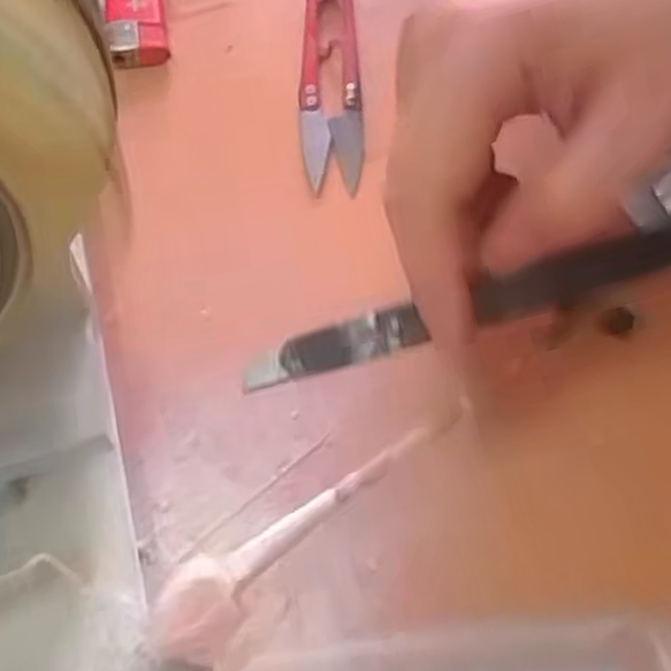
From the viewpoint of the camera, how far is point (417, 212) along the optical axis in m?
0.21

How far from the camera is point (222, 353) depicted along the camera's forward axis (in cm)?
27.2

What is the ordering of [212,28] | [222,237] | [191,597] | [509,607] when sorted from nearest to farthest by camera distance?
1. [191,597]
2. [509,607]
3. [222,237]
4. [212,28]

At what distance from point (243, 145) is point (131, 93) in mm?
51

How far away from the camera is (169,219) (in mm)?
299

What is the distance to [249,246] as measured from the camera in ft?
0.96

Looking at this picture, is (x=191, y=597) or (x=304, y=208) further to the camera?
(x=304, y=208)

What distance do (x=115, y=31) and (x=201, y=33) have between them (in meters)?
0.04

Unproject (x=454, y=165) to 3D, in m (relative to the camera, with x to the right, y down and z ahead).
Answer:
(0.029, -0.042, 0.213)

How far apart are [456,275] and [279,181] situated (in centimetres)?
10.6

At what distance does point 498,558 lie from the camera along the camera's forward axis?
0.25m

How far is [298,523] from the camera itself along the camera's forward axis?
22.1 centimetres

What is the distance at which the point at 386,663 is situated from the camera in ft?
0.77

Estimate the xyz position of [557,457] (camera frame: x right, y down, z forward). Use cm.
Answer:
(6.1, 3.2, 25.9)

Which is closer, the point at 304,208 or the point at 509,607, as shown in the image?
the point at 509,607

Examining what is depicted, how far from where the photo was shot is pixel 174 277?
288mm

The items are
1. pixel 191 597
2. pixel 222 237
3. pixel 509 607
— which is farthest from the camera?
pixel 222 237

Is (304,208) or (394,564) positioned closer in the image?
(394,564)

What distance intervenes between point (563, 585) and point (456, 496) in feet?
0.11

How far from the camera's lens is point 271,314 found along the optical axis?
0.28 metres

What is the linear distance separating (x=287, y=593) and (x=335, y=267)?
96 mm

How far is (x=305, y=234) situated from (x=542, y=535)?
0.12 metres

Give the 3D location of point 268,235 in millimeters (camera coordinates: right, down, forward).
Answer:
(-22, -34, 294)
